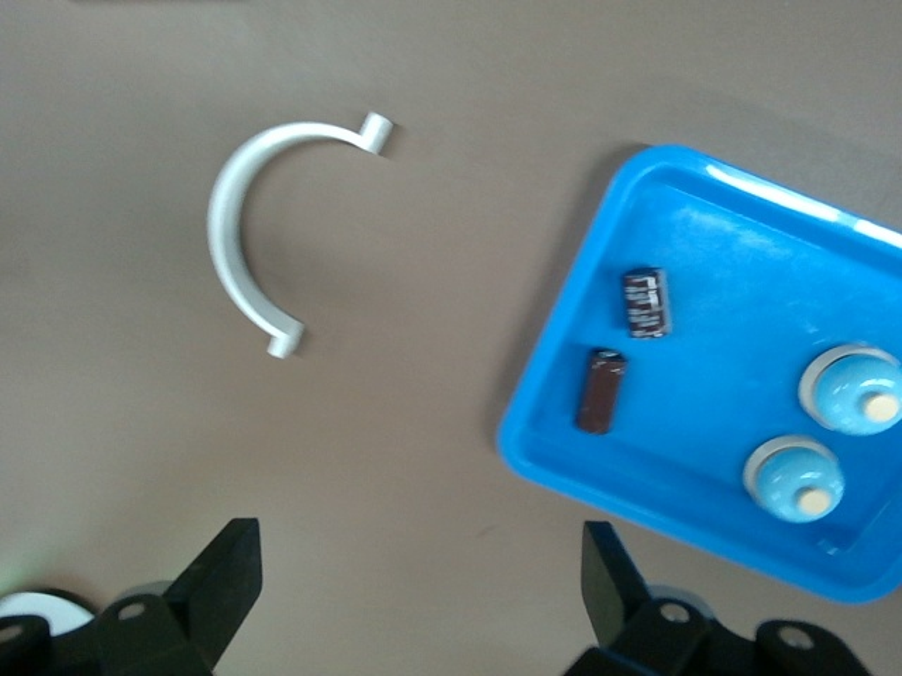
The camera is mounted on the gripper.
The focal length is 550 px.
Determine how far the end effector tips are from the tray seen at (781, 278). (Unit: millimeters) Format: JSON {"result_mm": 348}
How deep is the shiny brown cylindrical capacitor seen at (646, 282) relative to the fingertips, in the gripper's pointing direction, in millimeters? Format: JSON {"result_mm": 215}
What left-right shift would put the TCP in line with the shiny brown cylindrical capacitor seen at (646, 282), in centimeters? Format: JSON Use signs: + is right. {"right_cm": 13.9}
